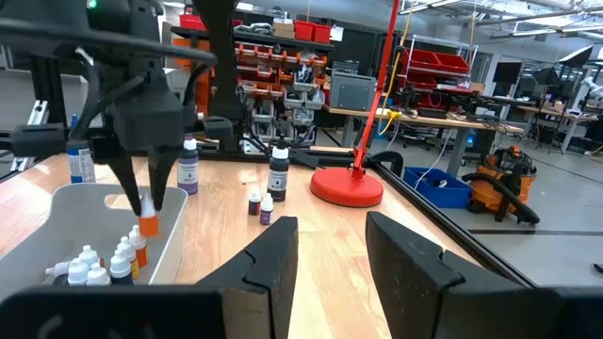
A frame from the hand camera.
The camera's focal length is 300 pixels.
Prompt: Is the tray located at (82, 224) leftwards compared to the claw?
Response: yes

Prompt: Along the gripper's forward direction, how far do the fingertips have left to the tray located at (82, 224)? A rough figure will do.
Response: 0.19 meters in the pointing direction.

